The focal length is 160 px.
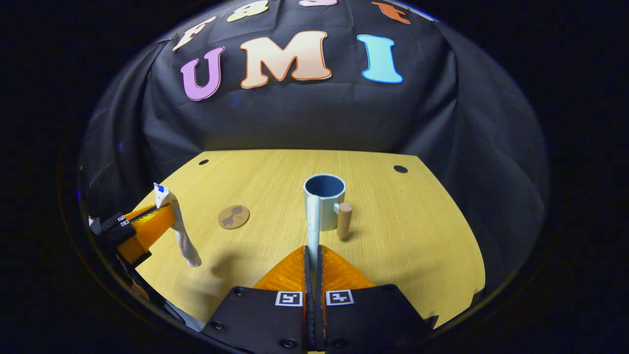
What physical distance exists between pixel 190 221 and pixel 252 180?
0.823ft

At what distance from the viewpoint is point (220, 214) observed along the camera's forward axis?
34.4cm

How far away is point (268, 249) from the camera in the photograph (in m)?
0.275

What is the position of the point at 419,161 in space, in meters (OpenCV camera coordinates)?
(0.469, -0.100, 0.588)

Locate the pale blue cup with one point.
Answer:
(325, 196)

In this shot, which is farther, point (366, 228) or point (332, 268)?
point (366, 228)

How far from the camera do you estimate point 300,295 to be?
6.3 centimetres

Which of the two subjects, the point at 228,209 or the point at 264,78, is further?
the point at 264,78

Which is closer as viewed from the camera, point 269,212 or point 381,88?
point 269,212

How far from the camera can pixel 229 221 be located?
0.326 meters

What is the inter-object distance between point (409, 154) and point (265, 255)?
0.725 metres

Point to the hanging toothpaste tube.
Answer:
(178, 233)

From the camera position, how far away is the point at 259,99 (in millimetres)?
520

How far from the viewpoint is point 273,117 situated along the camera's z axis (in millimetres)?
573

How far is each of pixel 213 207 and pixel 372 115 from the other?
65.7cm

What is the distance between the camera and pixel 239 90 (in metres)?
0.486

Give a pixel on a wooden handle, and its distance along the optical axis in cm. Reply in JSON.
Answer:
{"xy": [343, 220], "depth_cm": 25.2}

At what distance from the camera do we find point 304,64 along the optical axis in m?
0.429

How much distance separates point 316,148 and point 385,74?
1.525 feet

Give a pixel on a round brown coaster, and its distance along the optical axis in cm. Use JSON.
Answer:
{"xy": [234, 217], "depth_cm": 34.2}

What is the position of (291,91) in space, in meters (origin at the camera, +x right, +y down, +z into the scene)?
(-0.091, -0.385, 0.503)

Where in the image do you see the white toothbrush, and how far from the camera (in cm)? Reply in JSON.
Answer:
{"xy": [312, 221], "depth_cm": 14.0}
